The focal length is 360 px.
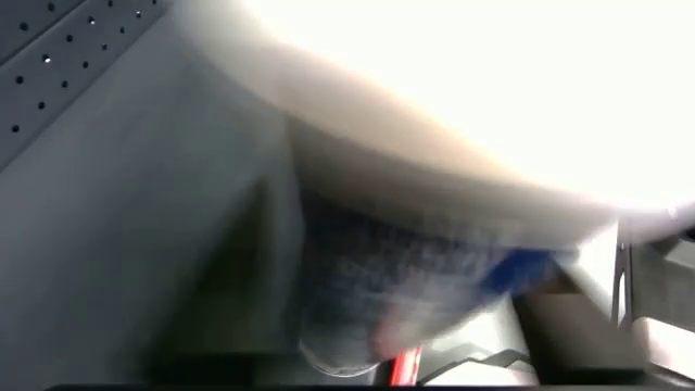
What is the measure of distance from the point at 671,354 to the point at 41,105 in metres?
0.618

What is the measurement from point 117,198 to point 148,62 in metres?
0.154

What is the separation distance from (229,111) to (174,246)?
12.7cm

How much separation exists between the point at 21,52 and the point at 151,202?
0.137 m

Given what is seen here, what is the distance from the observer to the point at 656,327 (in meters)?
0.381

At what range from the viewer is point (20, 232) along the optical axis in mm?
233

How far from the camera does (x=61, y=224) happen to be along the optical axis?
0.237 meters

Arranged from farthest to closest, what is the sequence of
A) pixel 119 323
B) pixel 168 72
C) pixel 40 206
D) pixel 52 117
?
pixel 168 72 → pixel 52 117 → pixel 40 206 → pixel 119 323

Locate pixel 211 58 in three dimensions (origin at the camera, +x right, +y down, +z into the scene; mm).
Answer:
(-130, -138, 338)

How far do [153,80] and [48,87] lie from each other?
0.075 metres

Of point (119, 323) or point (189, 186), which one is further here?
point (189, 186)

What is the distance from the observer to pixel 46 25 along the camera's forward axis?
25.7 cm

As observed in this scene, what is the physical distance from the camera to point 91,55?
0.979ft

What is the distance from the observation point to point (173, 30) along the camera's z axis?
0.359 meters

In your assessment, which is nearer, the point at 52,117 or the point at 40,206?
the point at 40,206

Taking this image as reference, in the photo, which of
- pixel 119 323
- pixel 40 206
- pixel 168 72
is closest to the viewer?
pixel 119 323

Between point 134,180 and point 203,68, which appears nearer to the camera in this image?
point 134,180

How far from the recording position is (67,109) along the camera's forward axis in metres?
0.290

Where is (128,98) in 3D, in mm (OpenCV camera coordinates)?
(-187, -90, 302)

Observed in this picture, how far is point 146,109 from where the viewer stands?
29.8 cm

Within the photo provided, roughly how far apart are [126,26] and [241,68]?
0.111 metres

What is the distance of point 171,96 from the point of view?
308 millimetres

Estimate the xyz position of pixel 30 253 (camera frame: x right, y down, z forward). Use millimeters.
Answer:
(-202, 32, 226)
